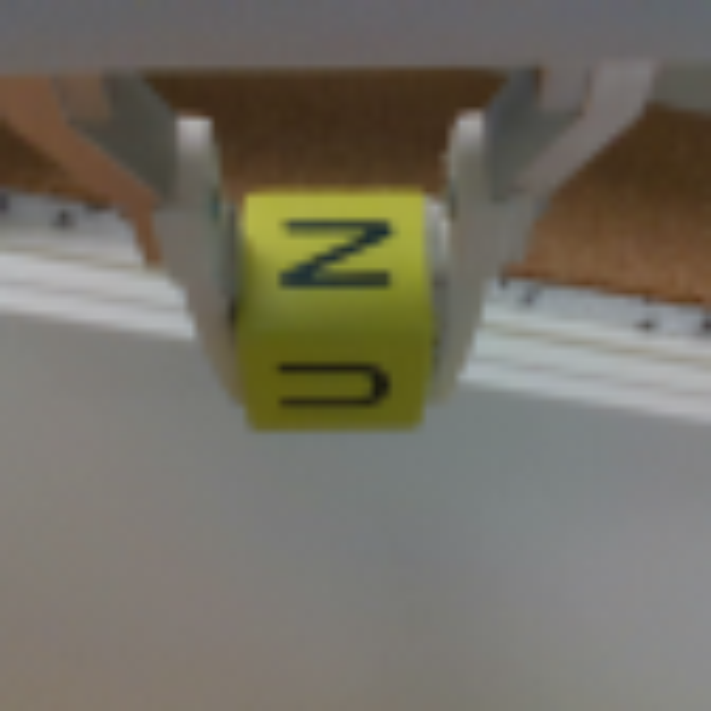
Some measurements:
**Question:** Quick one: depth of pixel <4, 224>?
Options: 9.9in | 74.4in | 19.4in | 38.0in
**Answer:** 9.9in

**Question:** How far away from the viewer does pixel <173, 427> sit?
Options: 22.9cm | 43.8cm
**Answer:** 22.9cm

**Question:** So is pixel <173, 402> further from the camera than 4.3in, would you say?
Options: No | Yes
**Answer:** Yes

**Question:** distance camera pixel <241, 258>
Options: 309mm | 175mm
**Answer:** 175mm

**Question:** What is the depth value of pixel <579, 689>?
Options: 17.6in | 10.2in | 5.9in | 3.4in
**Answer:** 10.2in

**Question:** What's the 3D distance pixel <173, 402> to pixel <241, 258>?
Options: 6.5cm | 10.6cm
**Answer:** 6.5cm

